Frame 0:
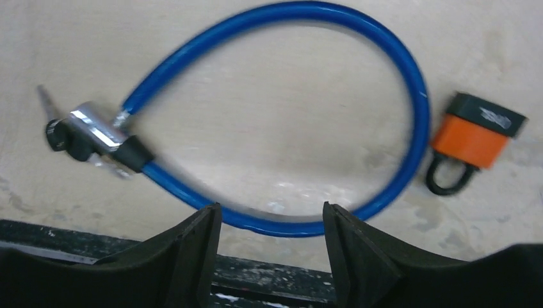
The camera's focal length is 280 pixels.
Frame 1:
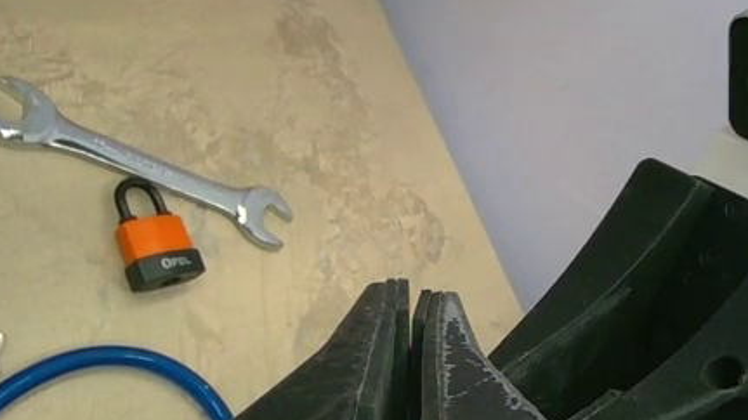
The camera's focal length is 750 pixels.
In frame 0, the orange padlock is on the right.
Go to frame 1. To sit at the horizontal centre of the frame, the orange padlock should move right.
